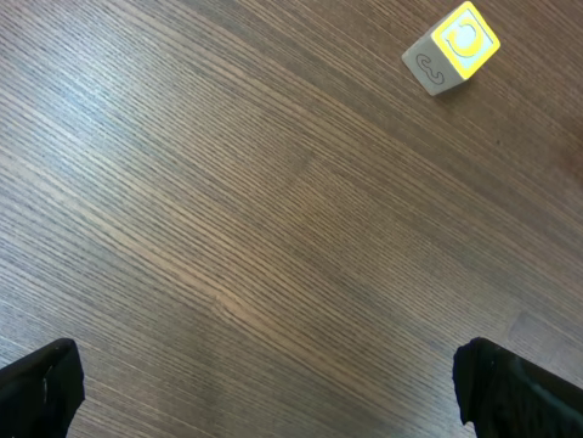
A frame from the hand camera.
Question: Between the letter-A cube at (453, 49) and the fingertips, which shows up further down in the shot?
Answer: the fingertips

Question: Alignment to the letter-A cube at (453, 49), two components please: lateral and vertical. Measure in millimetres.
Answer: right 90 and up 63

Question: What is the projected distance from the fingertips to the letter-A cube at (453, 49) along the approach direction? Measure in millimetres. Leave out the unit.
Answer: 145

